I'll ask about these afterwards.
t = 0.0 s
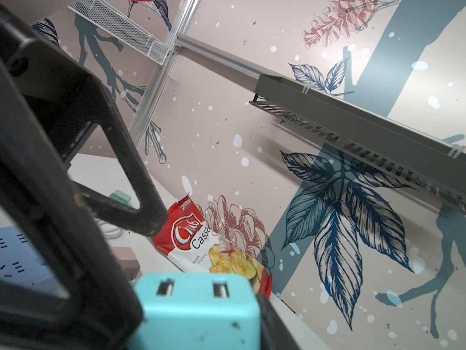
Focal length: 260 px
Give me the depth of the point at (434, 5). ~0.580 m
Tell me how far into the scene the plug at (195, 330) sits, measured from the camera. ~0.075 m
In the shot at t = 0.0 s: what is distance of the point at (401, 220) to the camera ~0.586 m
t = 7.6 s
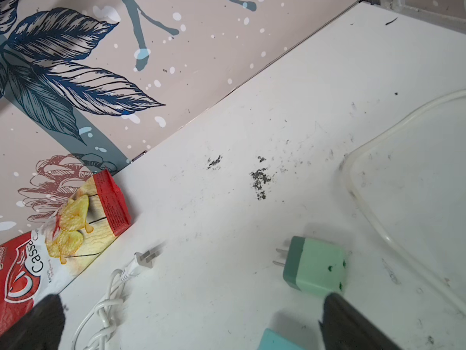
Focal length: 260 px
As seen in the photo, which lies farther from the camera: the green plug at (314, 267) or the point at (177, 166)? the point at (177, 166)
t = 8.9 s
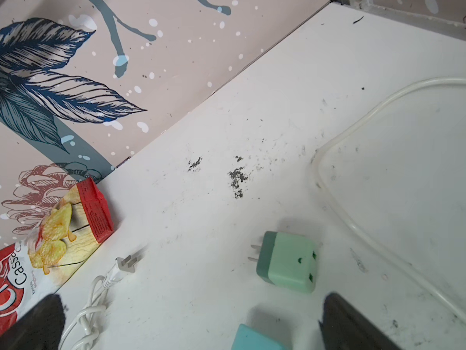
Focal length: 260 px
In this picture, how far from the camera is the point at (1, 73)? ~0.389 m
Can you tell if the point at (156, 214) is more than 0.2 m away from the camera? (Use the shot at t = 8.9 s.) yep
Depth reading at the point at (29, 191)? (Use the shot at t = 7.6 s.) ~0.546 m
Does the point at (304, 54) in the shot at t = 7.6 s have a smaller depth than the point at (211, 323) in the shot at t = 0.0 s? nope
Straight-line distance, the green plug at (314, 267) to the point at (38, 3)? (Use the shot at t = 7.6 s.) ~0.510 m
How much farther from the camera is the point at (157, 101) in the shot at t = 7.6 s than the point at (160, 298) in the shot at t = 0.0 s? 0.432 m
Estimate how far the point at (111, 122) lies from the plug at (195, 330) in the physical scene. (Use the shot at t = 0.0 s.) ~0.097 m
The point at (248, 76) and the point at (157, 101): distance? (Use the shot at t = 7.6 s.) ~0.194 m
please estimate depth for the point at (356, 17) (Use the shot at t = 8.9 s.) ~0.420 m
